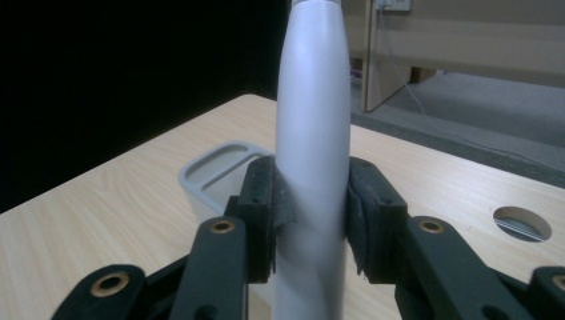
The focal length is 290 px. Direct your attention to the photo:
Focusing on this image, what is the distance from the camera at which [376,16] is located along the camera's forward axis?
4.845ft

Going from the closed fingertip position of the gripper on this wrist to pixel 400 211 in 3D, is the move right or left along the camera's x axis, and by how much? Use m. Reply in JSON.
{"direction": "right", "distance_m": 0.020}

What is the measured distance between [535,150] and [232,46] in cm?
142.6

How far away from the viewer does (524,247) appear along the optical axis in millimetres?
288

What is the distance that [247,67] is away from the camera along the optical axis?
113.2 centimetres

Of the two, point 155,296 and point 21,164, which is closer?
point 155,296

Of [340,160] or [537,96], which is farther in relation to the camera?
[537,96]

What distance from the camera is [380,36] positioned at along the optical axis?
1.517m

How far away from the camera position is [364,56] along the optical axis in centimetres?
160.9

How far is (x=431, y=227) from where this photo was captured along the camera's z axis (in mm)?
71

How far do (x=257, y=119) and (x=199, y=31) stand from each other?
1.743 ft

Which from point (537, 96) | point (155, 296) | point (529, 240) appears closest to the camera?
point (155, 296)

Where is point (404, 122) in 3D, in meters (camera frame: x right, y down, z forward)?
(0.694, -0.214, 1.638)

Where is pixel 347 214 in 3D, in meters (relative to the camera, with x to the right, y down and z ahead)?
(0.021, 0.017, 0.092)

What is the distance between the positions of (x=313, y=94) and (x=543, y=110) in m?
2.082

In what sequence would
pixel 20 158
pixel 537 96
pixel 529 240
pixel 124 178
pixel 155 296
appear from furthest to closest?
pixel 537 96, pixel 20 158, pixel 124 178, pixel 529 240, pixel 155 296

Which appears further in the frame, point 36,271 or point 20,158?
point 20,158

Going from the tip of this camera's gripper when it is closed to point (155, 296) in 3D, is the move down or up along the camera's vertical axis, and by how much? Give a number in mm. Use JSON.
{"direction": "down", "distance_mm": 23}

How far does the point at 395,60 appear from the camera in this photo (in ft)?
5.024

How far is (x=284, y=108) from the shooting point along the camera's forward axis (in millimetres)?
88

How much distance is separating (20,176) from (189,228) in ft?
1.810

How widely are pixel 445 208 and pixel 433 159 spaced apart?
0.098 m

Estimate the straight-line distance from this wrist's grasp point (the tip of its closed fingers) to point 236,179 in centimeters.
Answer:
16.9

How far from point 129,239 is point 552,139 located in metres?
1.810

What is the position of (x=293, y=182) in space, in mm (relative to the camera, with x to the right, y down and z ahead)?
(4, 7, 88)

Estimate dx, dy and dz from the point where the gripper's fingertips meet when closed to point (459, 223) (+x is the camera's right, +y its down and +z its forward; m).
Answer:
(0.188, 0.064, 0.208)

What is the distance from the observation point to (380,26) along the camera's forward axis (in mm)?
1486
